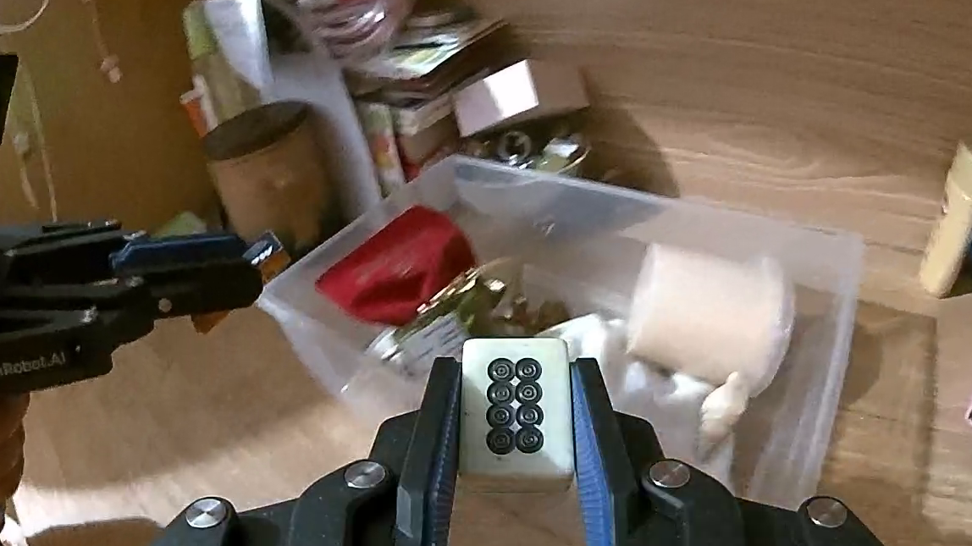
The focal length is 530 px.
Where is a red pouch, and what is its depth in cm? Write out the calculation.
Location: (402, 267)
Opposite edges: (346, 312), (457, 228)
Apparent size = sqrt((457 - 346)^2 + (312 - 228)^2) = 139 px
True size ≈ 7.3 cm
Depth = focal length * true size / apparent size = 530 * 7.3 / 139 = 27.8 cm
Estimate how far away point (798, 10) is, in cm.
26.7
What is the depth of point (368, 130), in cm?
37.1
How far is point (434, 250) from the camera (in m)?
0.260
